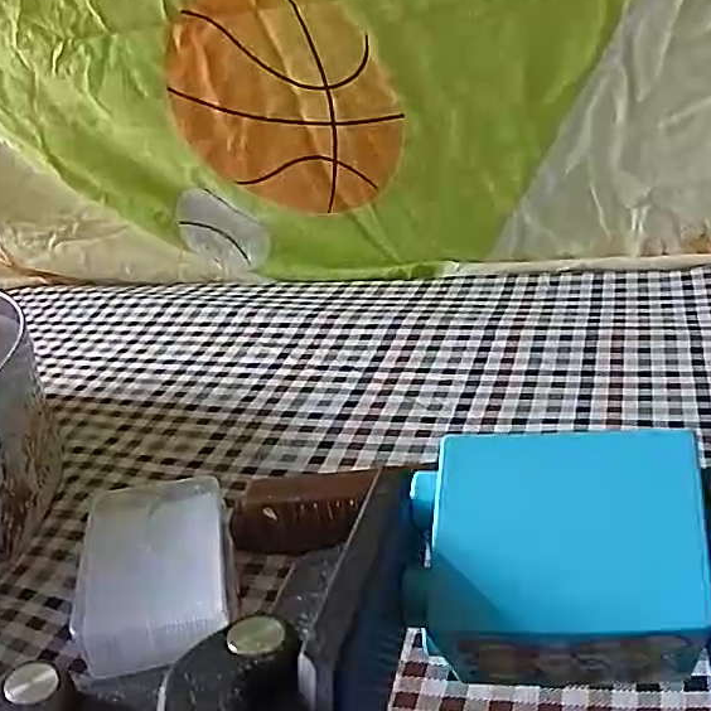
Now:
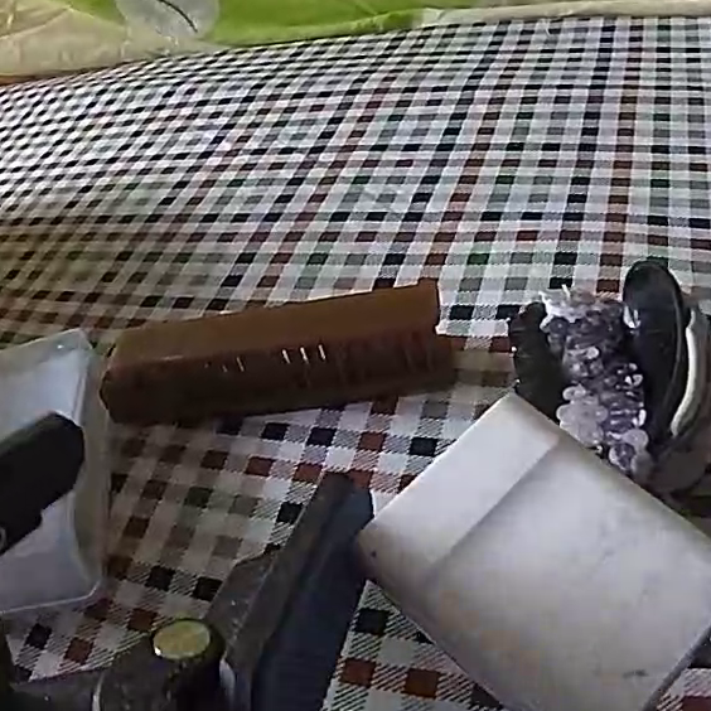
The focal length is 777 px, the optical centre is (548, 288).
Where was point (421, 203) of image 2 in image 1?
[463, 412]
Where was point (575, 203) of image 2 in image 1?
[582, 412]
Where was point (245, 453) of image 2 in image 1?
hidden
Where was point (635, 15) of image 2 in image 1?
[619, 270]
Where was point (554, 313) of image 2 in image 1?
hidden
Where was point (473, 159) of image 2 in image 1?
[500, 381]
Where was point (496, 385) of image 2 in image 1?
hidden
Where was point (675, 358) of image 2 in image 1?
hidden
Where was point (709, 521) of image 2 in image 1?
hidden
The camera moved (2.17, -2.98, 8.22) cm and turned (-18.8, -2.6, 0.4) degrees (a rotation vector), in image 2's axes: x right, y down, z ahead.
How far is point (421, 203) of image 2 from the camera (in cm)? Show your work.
Same point in image 1: (463, 412)
Lens distortion: small
Without the rotation = (463, 412) rotated by (18.8, 2.6, -0.4) degrees = (499, 155)
Disparity in x = 499 - 421 = 78 px
Pixels from centre = 499 - 548 = -49 px
Depth = (focal length × move right - pixels from centre × move ahead) / disparity = (777 × 2.17 - (-49) × 8.22) / 78 = (1686.09 - (-402.78)) / 78 = 2088.87 / 78 = 26.8 cm
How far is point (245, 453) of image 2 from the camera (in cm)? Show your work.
Same point in image 1: hidden, so can't triangulate
Depth ≈ 18.8 cm
